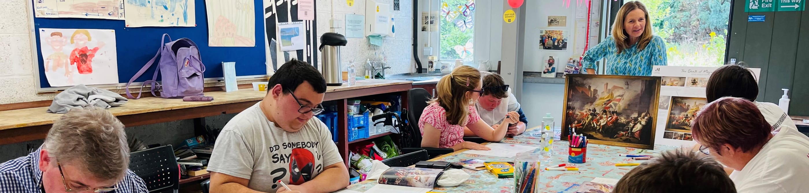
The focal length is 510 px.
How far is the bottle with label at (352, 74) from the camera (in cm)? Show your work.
Edges: (351, 60), (352, 85)
Real size ~ 20.5 cm
Apparent size = sqrt((352 - 351)**2 + (85 - 60)**2) = 25 px
Depth = focal length * real size / apparent size = 510 * 20.5 / 25 = 418.2 cm
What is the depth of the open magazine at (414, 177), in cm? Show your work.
Edges: (381, 174), (438, 178)
Real size ~ 22.4 cm
Apparent size = sqrt((438 - 381)**2 + (178 - 174)**2) = 57 px
Depth = focal length * real size / apparent size = 510 * 22.4 / 57 = 200.4 cm
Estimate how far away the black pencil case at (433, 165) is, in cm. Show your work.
Edges: (415, 163), (450, 166)
Real size ~ 14.8 cm
Apparent size = sqrt((450 - 415)**2 + (166 - 163)**2) = 35 px
Depth = focal length * real size / apparent size = 510 * 14.8 / 35 = 215.7 cm
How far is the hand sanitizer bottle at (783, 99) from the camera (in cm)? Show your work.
Edges: (788, 89), (785, 112)
Real size ~ 17.5 cm
Apparent size = sqrt((788 - 785)**2 + (112 - 89)**2) = 23 px
Depth = focal length * real size / apparent size = 510 * 17.5 / 23 = 388.0 cm
